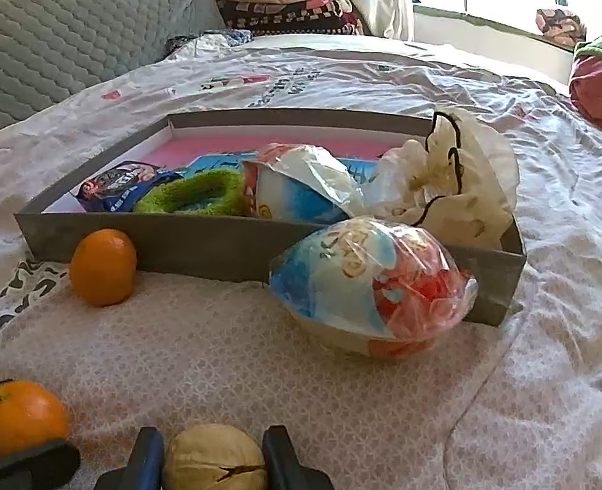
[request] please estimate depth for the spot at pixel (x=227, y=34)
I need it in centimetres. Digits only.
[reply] 141.0
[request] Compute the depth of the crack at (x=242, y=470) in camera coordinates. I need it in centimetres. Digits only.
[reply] 9.1
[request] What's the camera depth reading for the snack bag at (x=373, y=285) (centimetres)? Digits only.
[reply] 12.2
